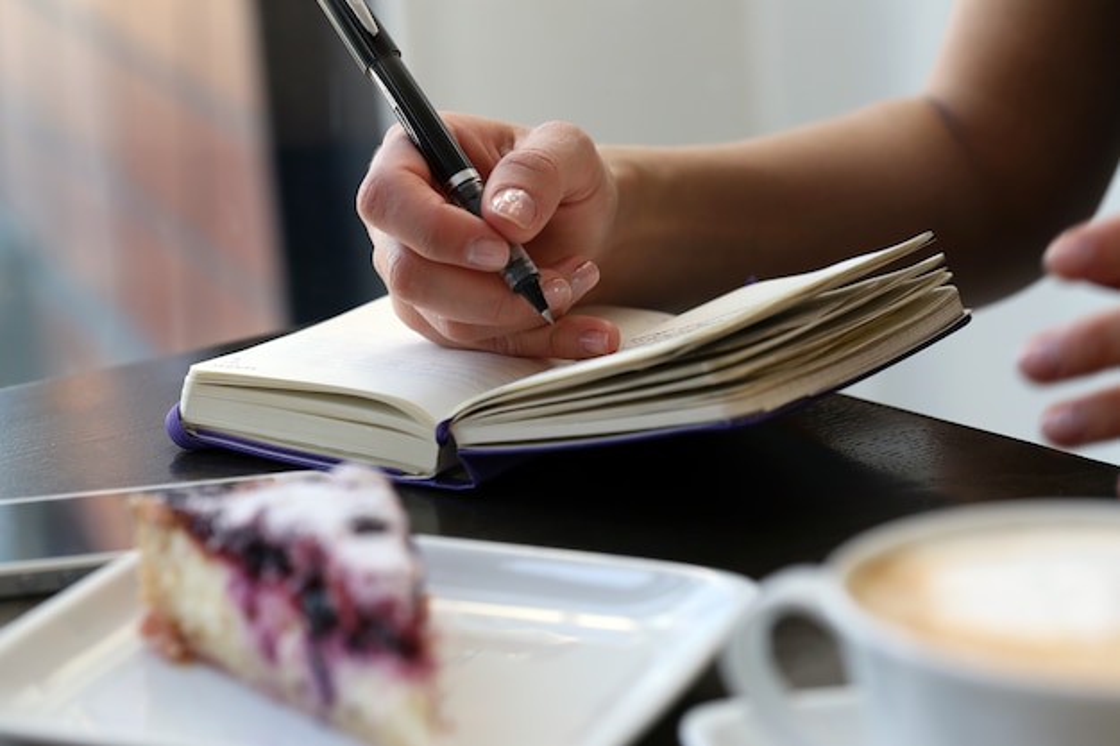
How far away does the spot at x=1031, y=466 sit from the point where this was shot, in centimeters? 61.3 cm.
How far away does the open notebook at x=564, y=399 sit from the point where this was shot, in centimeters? 61.0 cm.
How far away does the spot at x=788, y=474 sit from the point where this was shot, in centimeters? 61.9 cm.
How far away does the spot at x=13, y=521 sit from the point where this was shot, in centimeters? 62.0 cm.
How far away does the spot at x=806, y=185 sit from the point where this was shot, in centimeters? 84.7 cm.
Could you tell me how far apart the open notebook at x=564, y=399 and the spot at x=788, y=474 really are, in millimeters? 67 mm.
